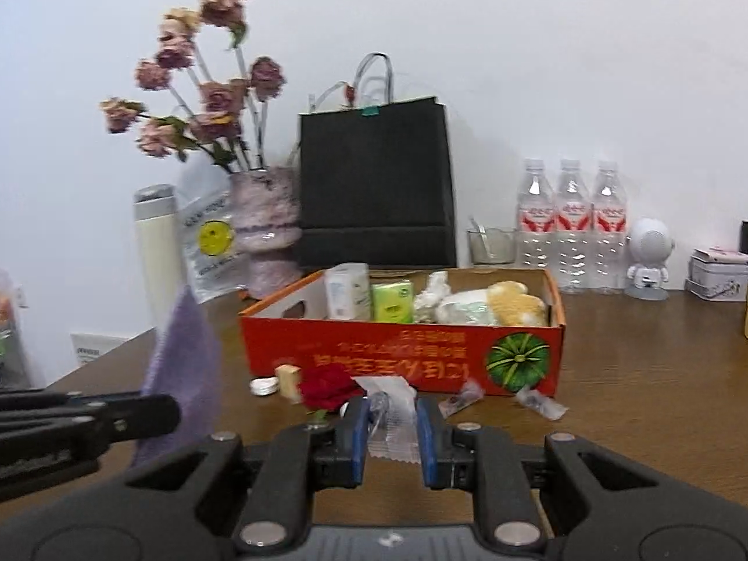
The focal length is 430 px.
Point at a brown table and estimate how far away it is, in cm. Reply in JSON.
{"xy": [681, 438], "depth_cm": 28.1}
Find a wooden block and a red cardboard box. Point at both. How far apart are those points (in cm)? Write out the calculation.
Wooden block: pixel (289, 379), depth ≈ 39.8 cm
Red cardboard box: pixel (407, 350), depth ≈ 39.3 cm
Difference across the image ≈ 11.5 cm
Depth difference = 39.8 - 39.3 = 0.5 cm
Distance = sqrt(difference across the image^2 + depth difference^2) = sqrt(11.5^2 + 0.5^2) = 11.5 cm
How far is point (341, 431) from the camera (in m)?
0.10
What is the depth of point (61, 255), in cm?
106.6
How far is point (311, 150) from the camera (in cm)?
67.2
